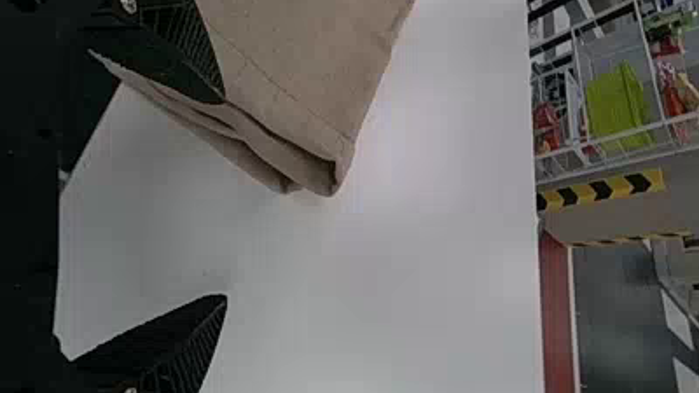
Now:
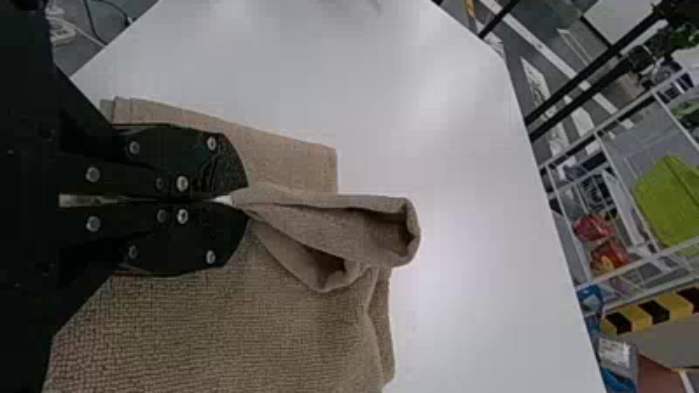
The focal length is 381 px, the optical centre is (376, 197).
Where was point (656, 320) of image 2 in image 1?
[565, 203]
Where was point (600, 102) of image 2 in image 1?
[581, 3]
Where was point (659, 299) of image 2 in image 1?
[574, 187]
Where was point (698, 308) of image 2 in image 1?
[599, 196]
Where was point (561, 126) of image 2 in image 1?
[542, 20]
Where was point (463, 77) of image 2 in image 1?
out of view
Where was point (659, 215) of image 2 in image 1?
[599, 113]
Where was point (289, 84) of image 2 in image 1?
out of view
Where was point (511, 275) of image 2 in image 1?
[497, 94]
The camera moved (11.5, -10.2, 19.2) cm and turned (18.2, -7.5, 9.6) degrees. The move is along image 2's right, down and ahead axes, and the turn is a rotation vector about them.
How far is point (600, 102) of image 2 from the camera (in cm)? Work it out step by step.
Match in image 1: (581, 3)
Lens distortion: small
Without the rotation = (581, 3) rotated by (-18.2, 7.5, -9.6) degrees = (596, 97)
Disparity in y = 97 - 102 = -5 px, too small to triangulate
Depth by eye: about 574.3 cm
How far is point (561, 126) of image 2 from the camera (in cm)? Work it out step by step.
Match in image 1: (542, 20)
Lens distortion: small
Without the rotation = (542, 20) rotated by (-18.2, 7.5, -9.6) degrees = (563, 118)
Disparity in y = 118 - 126 = -8 px, too small to triangulate
Depth by eye: about 387.5 cm
